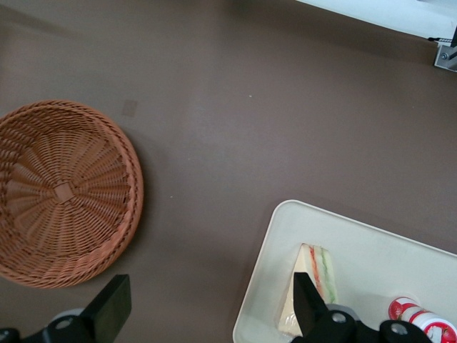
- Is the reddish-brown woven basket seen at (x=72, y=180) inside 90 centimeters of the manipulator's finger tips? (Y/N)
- Y
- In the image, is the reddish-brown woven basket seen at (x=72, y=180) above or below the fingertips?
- above
